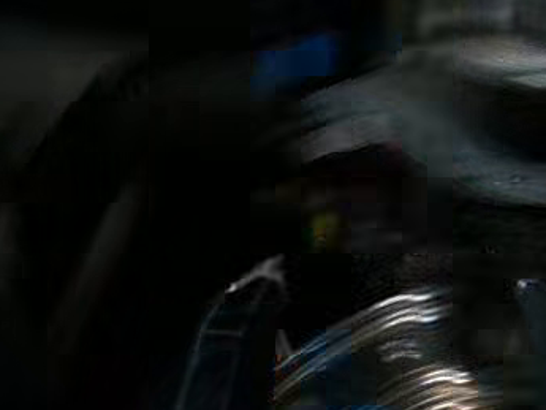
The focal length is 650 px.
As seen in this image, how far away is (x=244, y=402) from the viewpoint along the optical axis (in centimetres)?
8.1

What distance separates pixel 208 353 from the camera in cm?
8.3

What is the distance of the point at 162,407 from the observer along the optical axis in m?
0.08

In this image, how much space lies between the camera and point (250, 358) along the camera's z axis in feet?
0.28
